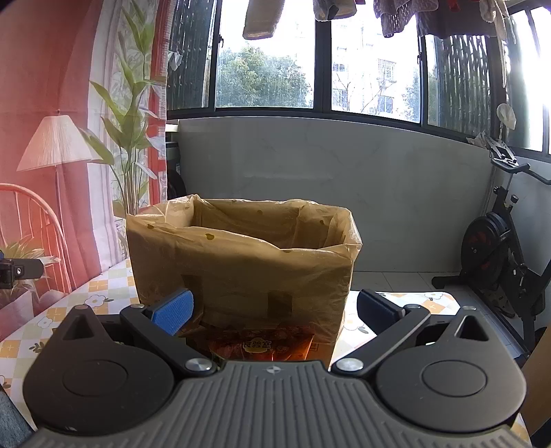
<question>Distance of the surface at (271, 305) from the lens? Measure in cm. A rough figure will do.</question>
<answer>28cm</answer>
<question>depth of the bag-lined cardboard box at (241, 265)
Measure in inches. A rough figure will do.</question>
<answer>11in</answer>
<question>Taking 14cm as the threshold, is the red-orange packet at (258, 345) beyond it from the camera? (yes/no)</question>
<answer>yes</answer>
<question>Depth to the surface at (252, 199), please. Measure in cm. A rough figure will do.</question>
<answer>159cm</answer>
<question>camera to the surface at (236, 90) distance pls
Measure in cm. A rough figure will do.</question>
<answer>152cm</answer>
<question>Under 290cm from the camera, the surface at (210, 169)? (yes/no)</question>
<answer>yes</answer>
